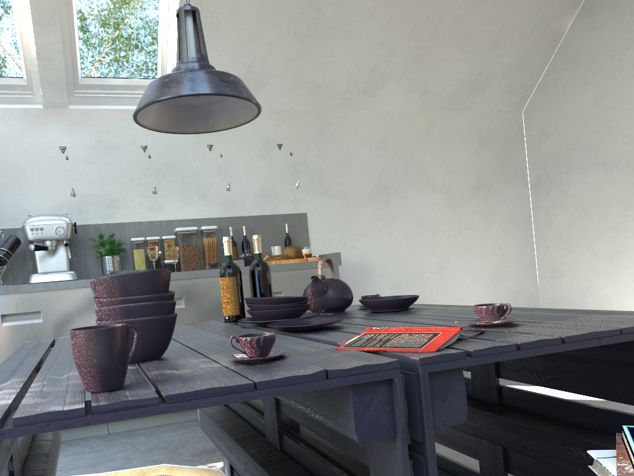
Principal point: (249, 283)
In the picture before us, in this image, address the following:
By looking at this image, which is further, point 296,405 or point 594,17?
point 594,17

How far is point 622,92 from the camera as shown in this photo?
14.3ft

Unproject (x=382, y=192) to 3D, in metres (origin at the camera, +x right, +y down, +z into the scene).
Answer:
(1.19, -0.82, 4.86)

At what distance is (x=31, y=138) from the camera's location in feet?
13.1

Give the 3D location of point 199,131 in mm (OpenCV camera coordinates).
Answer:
(-183, -570, 2026)

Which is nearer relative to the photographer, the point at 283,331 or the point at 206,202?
the point at 283,331

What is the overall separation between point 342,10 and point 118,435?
3507 millimetres

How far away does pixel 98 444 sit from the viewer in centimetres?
344

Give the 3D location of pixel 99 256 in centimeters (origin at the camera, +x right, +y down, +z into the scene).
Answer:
(-114, -21, 412)

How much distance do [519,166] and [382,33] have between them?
204 cm

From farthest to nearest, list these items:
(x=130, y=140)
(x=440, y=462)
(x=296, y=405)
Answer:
(x=130, y=140)
(x=440, y=462)
(x=296, y=405)

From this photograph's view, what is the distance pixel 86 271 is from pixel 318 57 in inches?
98.4

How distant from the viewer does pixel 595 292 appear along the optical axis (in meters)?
4.76

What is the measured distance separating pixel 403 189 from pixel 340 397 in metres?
4.24

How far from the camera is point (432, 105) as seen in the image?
4.99m

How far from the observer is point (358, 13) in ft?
13.6

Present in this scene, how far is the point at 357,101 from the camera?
4.73 metres

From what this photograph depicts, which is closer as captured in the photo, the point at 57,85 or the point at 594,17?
the point at 57,85

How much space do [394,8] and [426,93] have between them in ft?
3.01

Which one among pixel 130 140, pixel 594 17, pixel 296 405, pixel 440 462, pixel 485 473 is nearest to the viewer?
pixel 296 405

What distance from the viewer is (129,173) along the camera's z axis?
4.21 meters

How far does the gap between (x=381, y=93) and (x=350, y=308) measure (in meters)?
3.03

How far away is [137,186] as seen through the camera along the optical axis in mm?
4227
